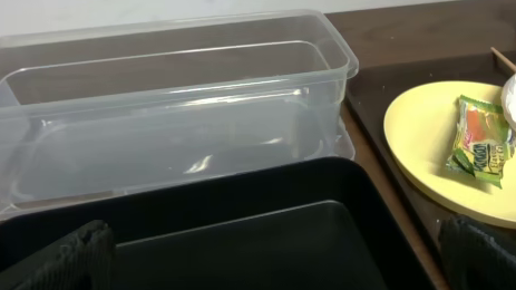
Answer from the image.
the packet at (484, 145) offset left or right: Right by 186 mm
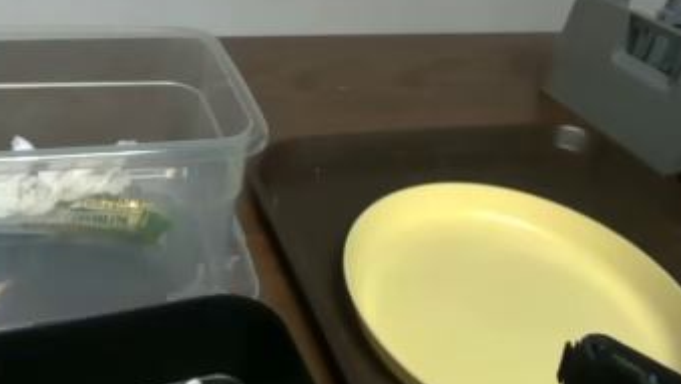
the pale-yellow plate at (489, 274) offset left or right: Right by 125 mm
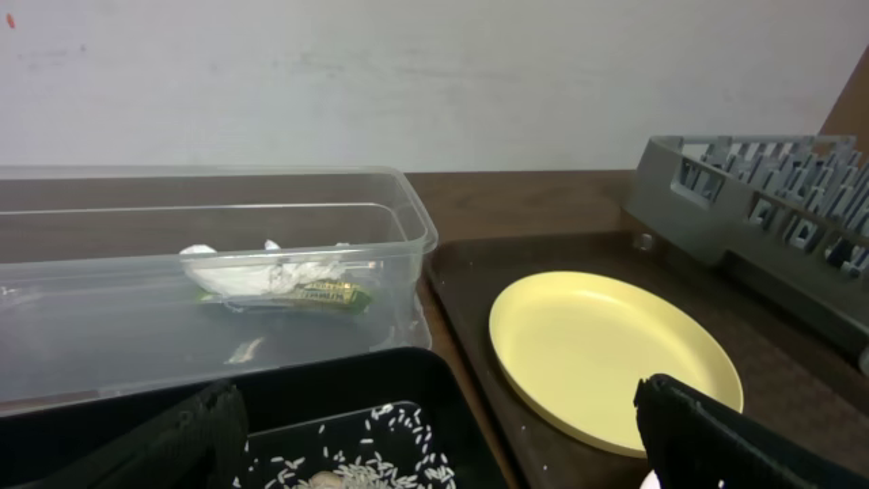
the pale-yellow plate at (589, 334) offset left or right: Right by 127 mm
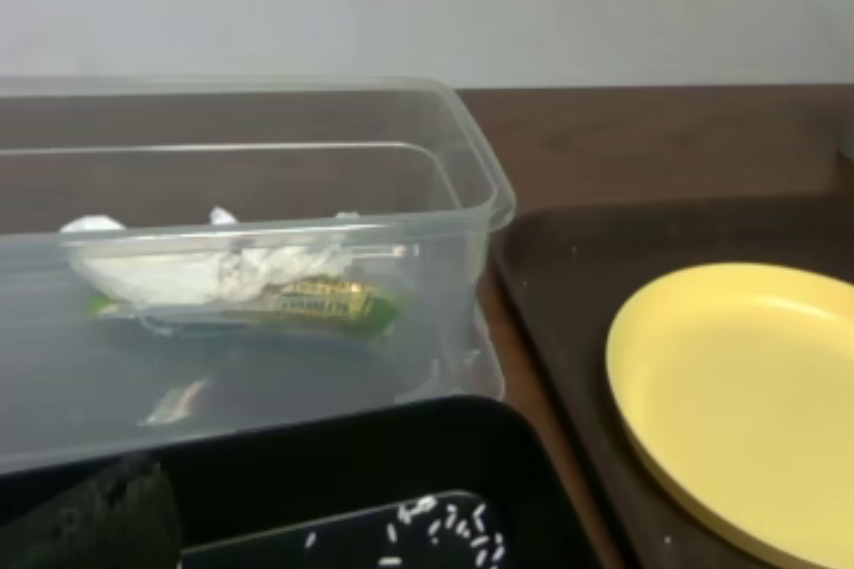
the pale-yellow plate at (783, 374) offset left or right: Right by 127 mm
